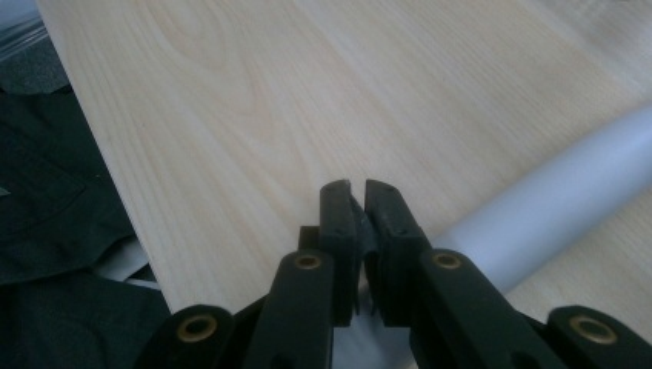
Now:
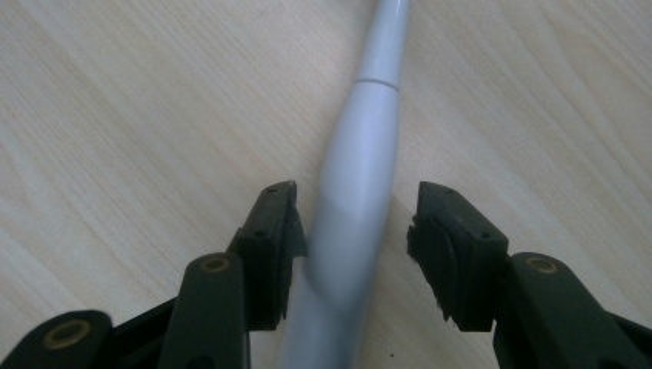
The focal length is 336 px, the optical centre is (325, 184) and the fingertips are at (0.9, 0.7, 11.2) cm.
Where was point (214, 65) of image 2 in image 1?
[498, 105]
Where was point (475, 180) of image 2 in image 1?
out of view
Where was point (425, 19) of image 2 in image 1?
out of view
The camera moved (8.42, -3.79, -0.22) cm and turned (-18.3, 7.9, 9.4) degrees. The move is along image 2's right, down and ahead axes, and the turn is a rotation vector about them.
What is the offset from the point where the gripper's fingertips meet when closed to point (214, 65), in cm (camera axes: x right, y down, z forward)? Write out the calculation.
Same point in image 1: (498, 105)
Lens distortion: small
With the camera's turn undone = (498, 105) rotated by (18.3, -7.9, -9.4) degrees = (438, -40)
Parallax in x = 438 - 214 = 224 px
Pixels from centre = 438 - 325 = 113 px
Depth = (focal length * move right - pixels from centre * move ahead) / parallax = (336 * 8.42 - 113 * (-0.22)) / 224 = (2829.12 - (-24.86)) / 224 = 2853.98 / 224 = 12.7 cm
Right of the camera = (x - centre x) * depth / focal length = (214 - 325) * 12.7 / 336 = -4.2 cm
Down from the camera = (y - centre y) * depth / focal length = (65 - 184) * 12.7 / 336 = -4.5 cm
From the fingertips = (right, down, depth) - fingertips = (-4.2, -4.5, 12.7) - (0.9, 0.7, 11.2) = (-5.1, -5.2, 1.5) cm
Is that point where the fingertips would close? no
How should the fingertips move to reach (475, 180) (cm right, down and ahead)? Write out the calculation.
Same point in image 1: out of view, so can't triangulate
Depth by eye ≈ 12.8 cm
Right of the camera = (x - centre x) * depth / focal length = (475 - 325) * 12.8 / 336 = 5.7 cm
Down from the camera = (y - centre y) * depth / focal length = (180 - 184) * 12.8 / 336 = -0.2 cm
From the fingertips = (right, down, depth) - fingertips = (5.7, -0.2, 12.8) - (0.9, 0.7, 11.2) = (4.8, -0.9, 1.6) cm
Is that point where the fingertips would close? no
